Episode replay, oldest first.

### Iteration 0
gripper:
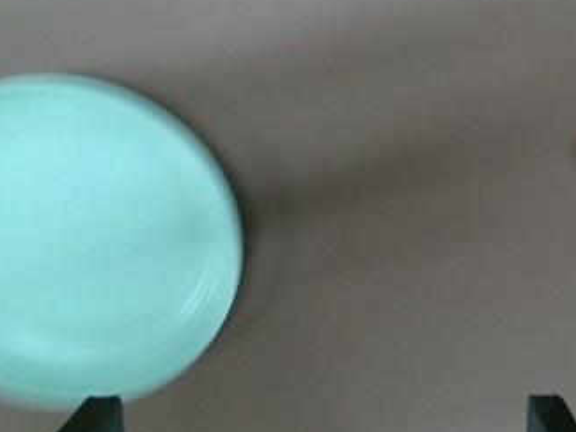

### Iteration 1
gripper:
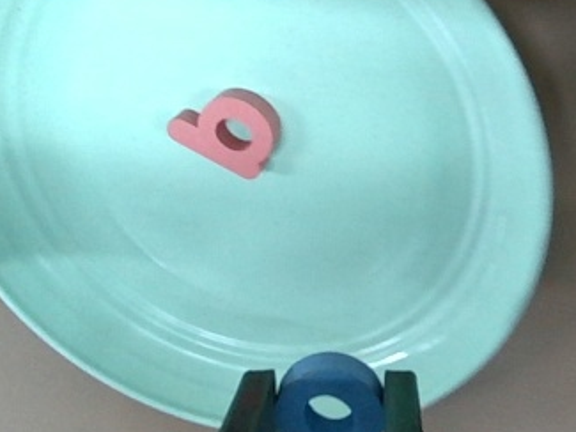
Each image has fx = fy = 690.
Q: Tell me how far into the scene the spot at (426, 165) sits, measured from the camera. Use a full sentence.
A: The spot at (426, 165) has a depth from the camera of 8.1 in.
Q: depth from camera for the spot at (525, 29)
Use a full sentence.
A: In camera coordinates, the spot at (525, 29) has a depth of 7.2 in.
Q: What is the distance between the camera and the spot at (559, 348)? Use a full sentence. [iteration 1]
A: The camera sees the spot at (559, 348) at a depth of 9.2 in.
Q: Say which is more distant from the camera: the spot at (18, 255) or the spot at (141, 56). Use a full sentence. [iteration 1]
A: Given the spot at (18, 255) and the spot at (141, 56), the farther one from the lens is the spot at (18, 255).
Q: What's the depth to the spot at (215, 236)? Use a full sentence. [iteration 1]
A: The camera is separated from the spot at (215, 236) by 9.6 in.
